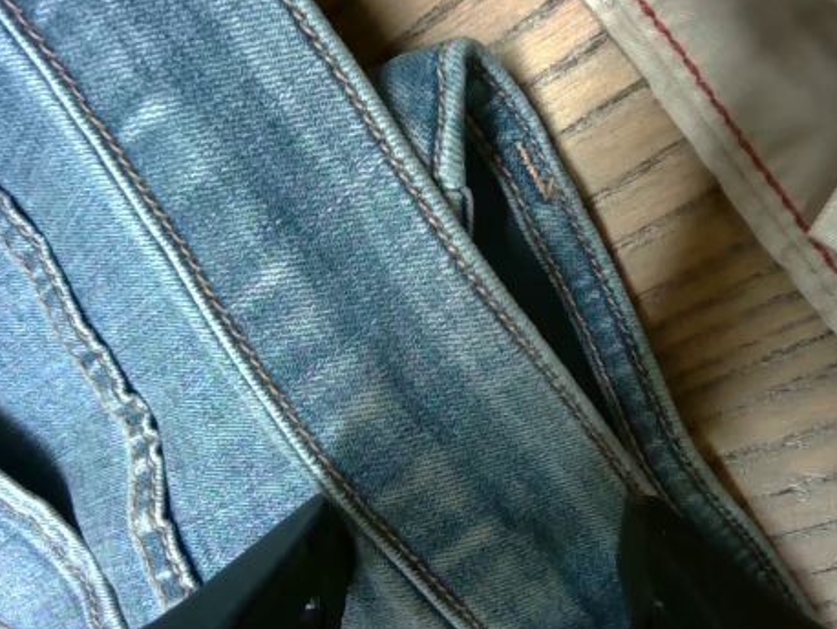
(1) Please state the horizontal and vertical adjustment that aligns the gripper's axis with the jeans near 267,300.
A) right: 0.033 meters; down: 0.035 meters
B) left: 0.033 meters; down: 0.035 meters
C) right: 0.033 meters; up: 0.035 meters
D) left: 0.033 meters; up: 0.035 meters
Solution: D)
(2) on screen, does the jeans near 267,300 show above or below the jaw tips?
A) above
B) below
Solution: A)
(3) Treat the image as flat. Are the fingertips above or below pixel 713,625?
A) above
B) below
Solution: A)
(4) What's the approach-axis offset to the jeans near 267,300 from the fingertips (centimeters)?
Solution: 1.0 centimeters
